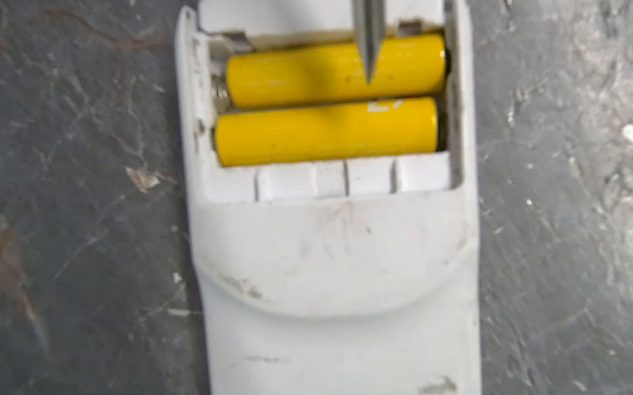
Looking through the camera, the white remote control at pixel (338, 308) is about 7.8 cm away.
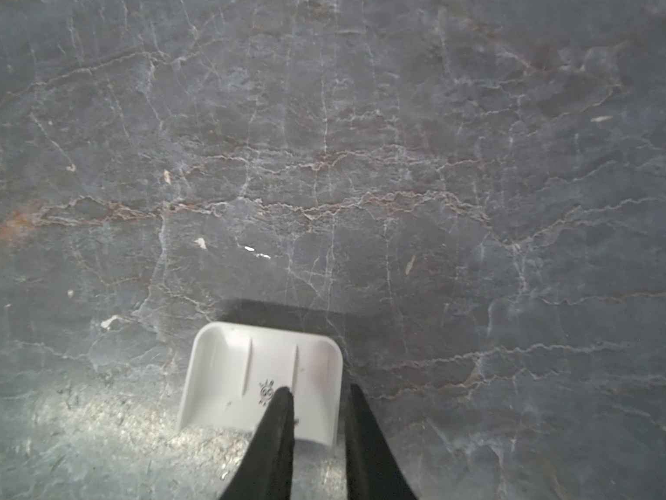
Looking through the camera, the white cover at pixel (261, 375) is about 11.4 cm away.
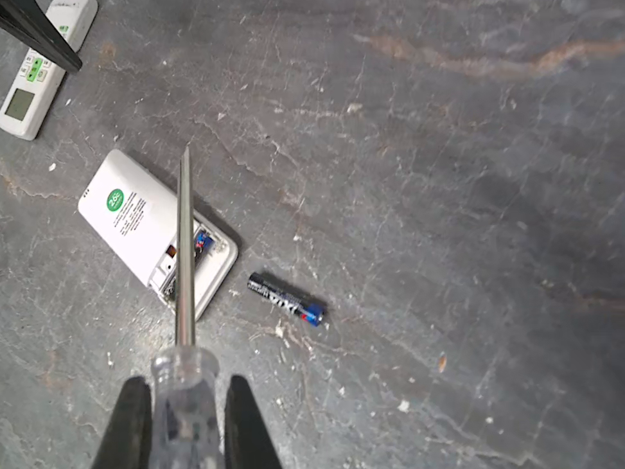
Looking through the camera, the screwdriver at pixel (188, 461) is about 7.5 cm away.
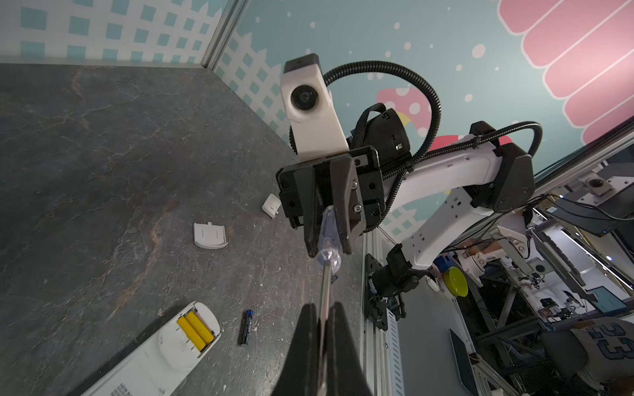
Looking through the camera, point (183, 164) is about 41.0 cm away.
